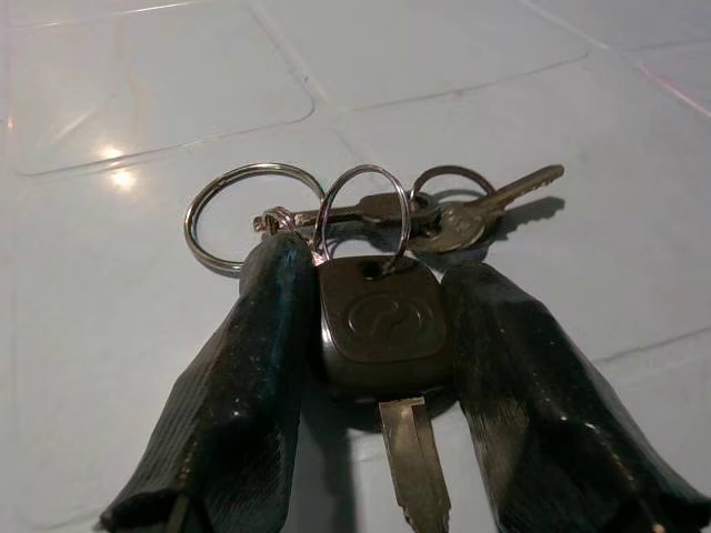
Query: does the spot at (599, 396) sit further than 10cm away from the lens
Result: no
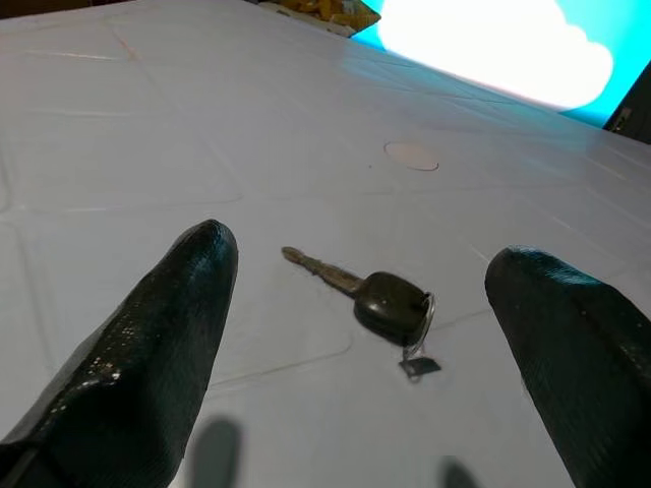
Query: does the single black-headed key seen at (371, 294) sit further than 10cm away from the lens
Result: yes
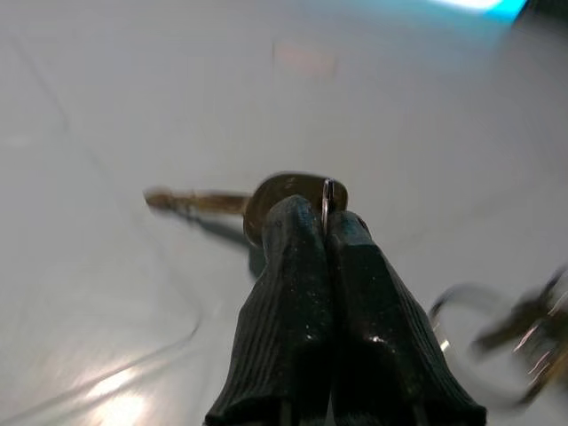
Query: does the brass-coloured key seen at (266, 199) sit further than 8cm away from the lens
Result: yes
